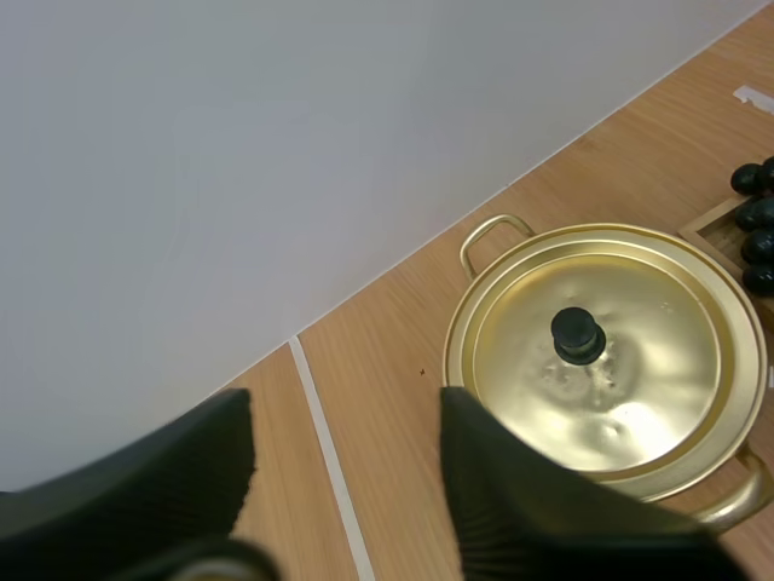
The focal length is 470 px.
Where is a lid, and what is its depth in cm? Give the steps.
Pixel: (606, 339)
Opposite edges: (488, 268), (747, 433)
Span in the image = sqrt((747 - 488)**2 + (433 - 268)**2) = 307 px
Real span ~ 16.9 cm
Depth = focal length * real span / span in the image = 470 * 16.9 / 307 = 25.9 cm
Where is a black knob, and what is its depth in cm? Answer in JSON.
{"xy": [578, 338], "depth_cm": 25.0}
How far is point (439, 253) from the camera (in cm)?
45.3
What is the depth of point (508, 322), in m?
0.305
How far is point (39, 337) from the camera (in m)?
0.376
